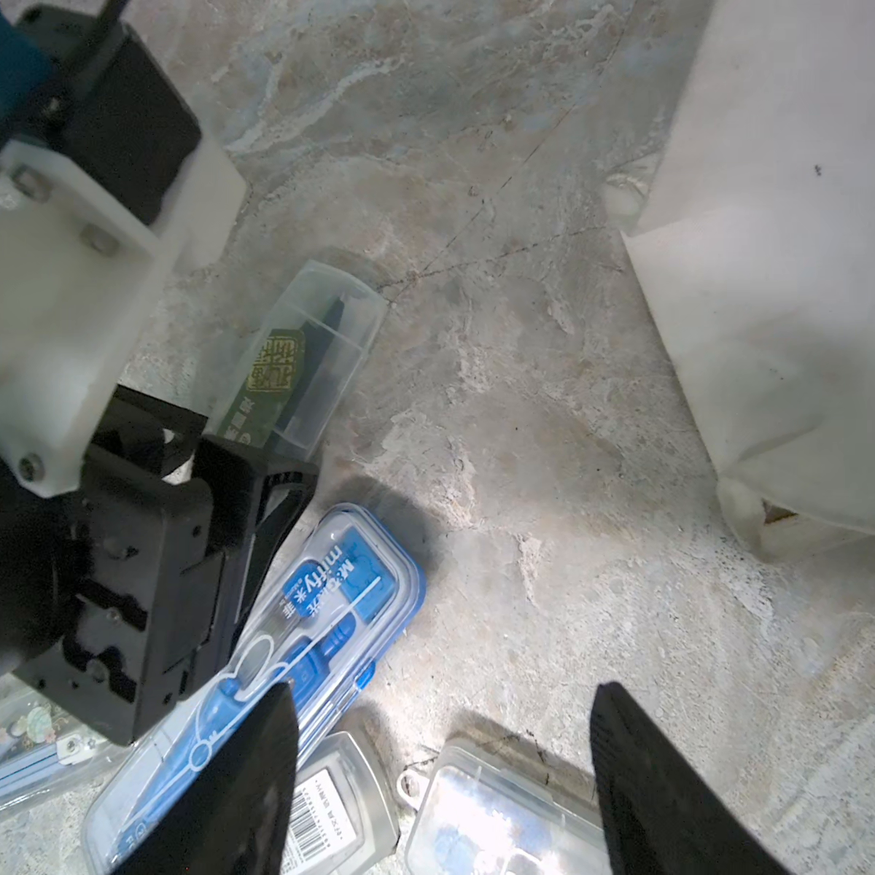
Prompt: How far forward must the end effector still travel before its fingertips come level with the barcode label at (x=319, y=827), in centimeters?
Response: 4.2cm along the approach axis.

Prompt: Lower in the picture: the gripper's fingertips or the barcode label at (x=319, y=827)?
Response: In the picture, the barcode label at (x=319, y=827) appears lower than the gripper's fingertips.

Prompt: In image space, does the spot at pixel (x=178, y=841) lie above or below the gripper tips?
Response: The spot at pixel (x=178, y=841) appears below the gripper tips in the shot.

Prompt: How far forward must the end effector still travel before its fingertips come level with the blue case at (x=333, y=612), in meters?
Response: Around 0.073m to go.

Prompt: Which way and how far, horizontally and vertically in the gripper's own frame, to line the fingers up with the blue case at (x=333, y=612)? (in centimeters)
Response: The alignment correction needed for the blue case at (x=333, y=612) in the gripper's own frame is 3.8cm to the left and 5.0cm down.

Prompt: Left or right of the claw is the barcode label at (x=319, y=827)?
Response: Left for the barcode label at (x=319, y=827).

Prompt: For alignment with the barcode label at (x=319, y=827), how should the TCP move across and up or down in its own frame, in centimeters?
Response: The alignment correction needed for the barcode label at (x=319, y=827) in the tool frame is 4.4cm to the left and 12.1cm down.

